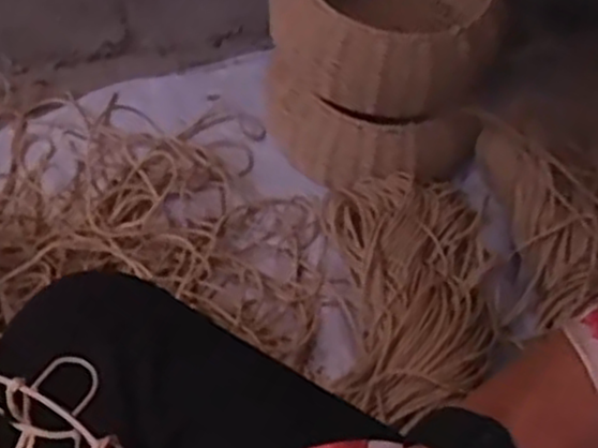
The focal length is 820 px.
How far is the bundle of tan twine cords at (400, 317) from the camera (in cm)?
100.6
